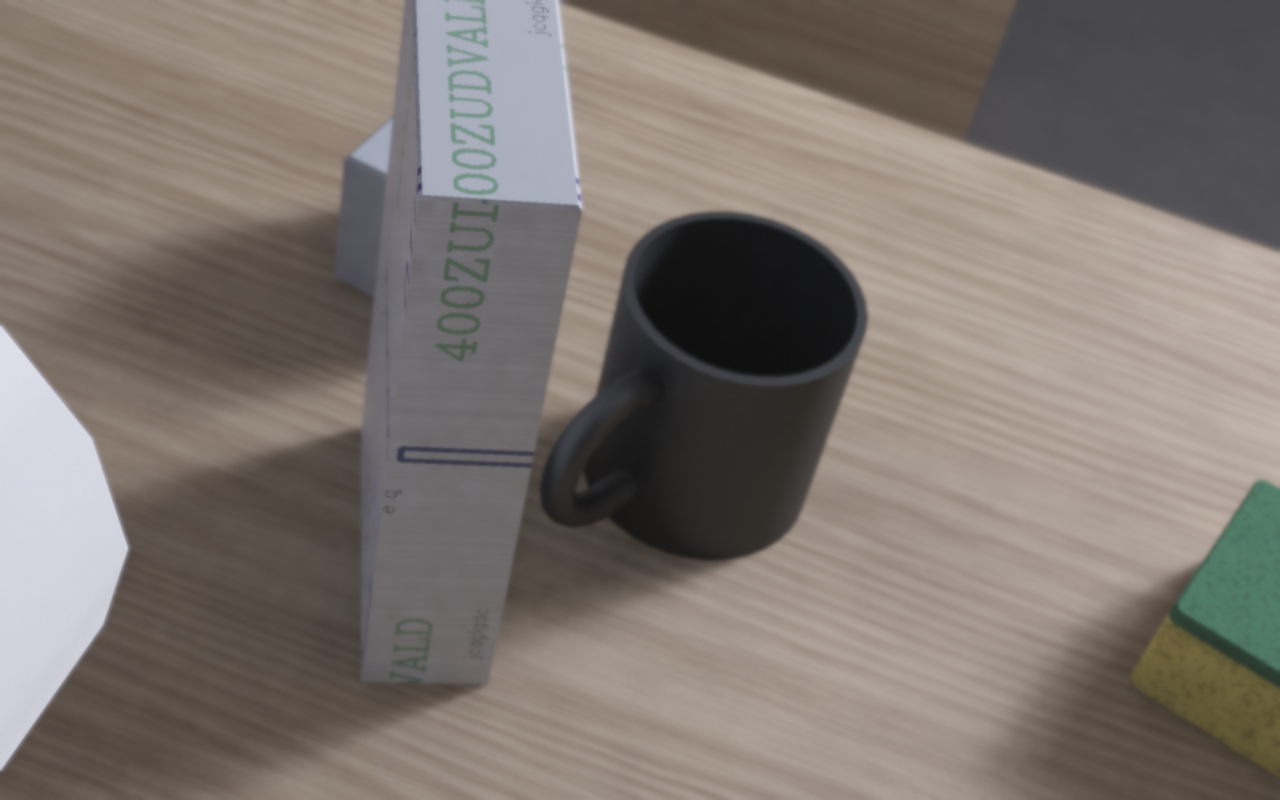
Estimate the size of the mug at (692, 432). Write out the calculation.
True span: about 10.2 cm
Opposite edges: (651, 547), (770, 219)
Apparent span = sqrt((770 - 651)^2 + (547 - 219)^2) = 349 px
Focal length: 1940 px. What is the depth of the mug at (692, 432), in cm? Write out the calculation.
Distance from the camera = focal length * true span / apparent span = 1940 * 10.2 / 349 = 56.7 cm
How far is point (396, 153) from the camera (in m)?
0.480
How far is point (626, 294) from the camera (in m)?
0.535
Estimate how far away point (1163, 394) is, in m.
0.659
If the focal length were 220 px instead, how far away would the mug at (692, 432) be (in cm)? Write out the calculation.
Distance from the camera = focal length * true span / apparent span = 220 * 10.2 / 349 = 6.4 cm
